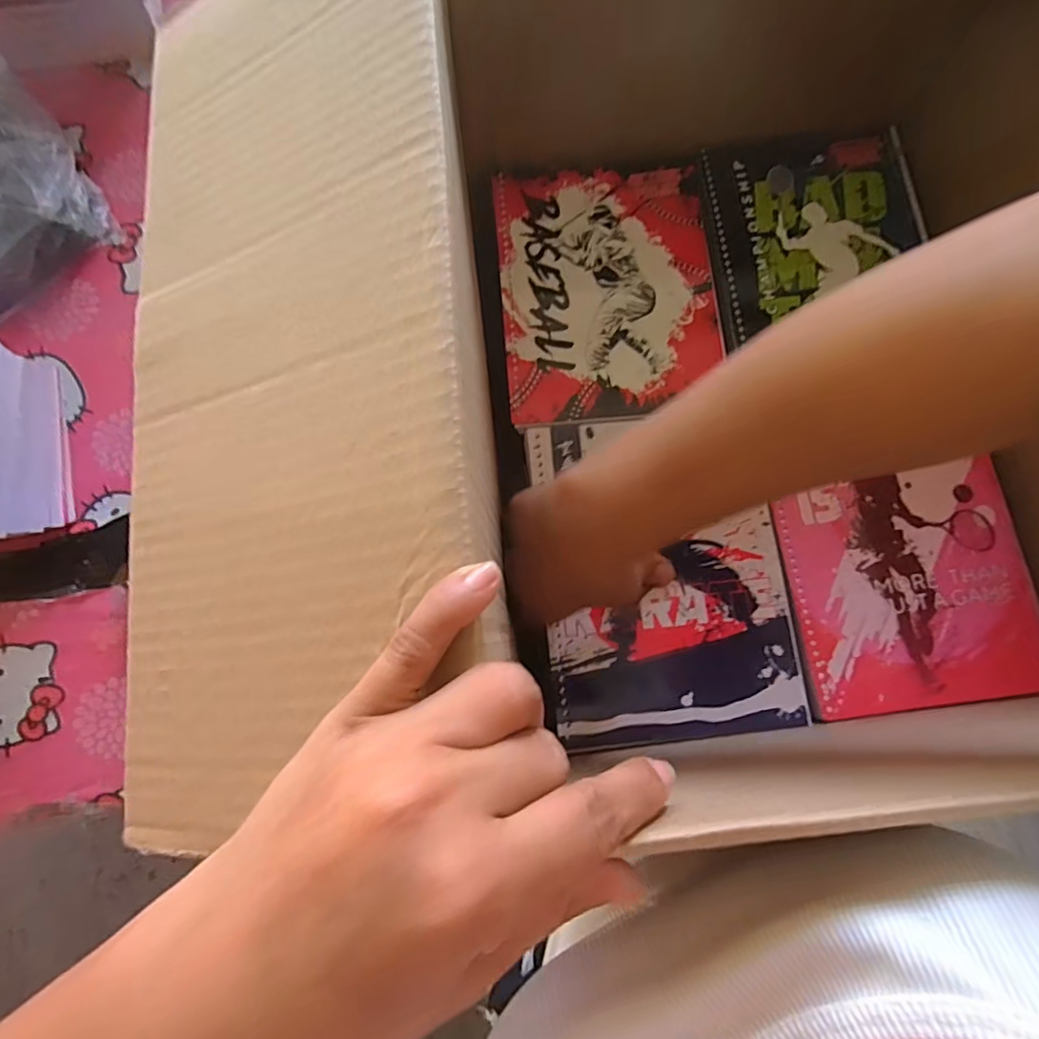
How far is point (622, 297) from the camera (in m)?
0.380
